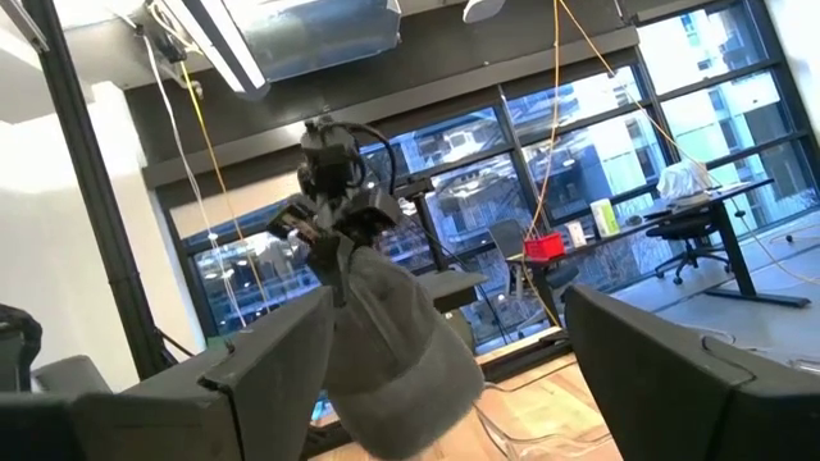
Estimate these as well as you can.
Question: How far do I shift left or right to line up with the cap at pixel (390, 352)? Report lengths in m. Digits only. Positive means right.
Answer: -0.040

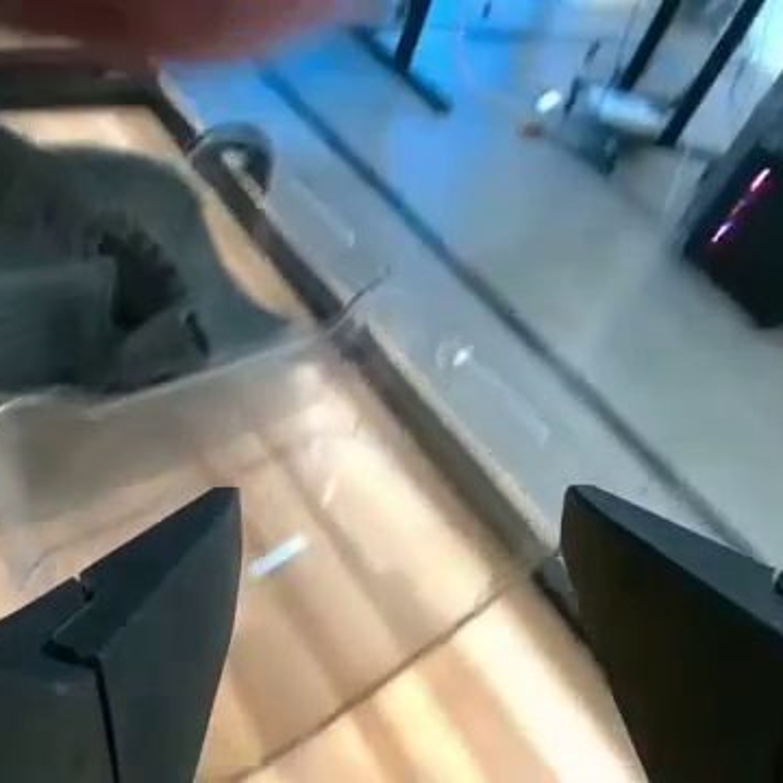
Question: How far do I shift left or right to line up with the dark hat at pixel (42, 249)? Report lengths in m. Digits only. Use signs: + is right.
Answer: -0.178

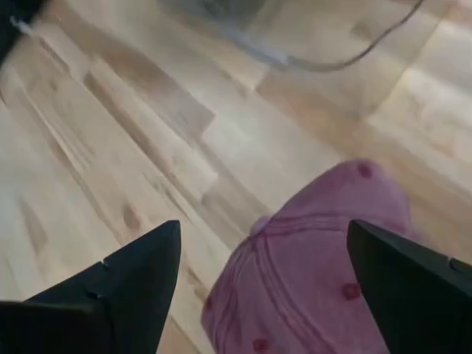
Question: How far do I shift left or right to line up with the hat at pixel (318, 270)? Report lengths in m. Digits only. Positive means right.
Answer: 0.031

